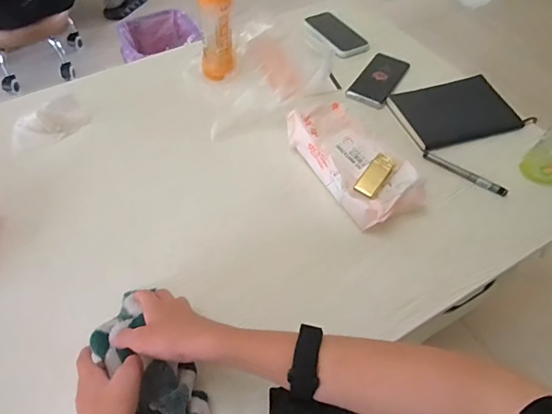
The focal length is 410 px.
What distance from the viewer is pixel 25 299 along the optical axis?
0.583m

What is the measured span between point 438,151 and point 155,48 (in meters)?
0.906

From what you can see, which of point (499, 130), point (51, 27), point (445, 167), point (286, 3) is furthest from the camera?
point (286, 3)

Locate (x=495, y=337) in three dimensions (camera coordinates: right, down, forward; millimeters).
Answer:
(759, 457, 1494)

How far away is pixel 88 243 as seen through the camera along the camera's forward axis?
66.2 centimetres

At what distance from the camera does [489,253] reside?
690 mm

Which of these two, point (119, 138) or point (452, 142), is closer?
point (119, 138)

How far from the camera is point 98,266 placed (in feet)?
2.151

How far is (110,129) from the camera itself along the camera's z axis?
2.486 feet

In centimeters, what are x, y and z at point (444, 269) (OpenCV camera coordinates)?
(25.9, 9.9, 66.4)

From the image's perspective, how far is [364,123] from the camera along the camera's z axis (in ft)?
2.557

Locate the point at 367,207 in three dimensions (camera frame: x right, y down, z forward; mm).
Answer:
(131, 2, 617)

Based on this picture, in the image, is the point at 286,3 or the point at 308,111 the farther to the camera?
the point at 286,3

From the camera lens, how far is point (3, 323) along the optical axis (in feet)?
1.805

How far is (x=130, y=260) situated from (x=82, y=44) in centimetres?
118.6

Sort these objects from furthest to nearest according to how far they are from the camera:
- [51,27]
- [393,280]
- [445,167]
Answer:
[51,27] → [445,167] → [393,280]

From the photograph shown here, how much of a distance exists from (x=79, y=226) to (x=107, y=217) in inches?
1.87

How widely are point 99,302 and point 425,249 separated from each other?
0.524 metres

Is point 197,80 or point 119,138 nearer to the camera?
point 119,138

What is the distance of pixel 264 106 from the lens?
742 mm

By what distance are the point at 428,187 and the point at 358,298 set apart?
0.705 ft

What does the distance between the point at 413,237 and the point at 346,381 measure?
35.9cm

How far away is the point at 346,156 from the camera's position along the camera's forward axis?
0.673 metres
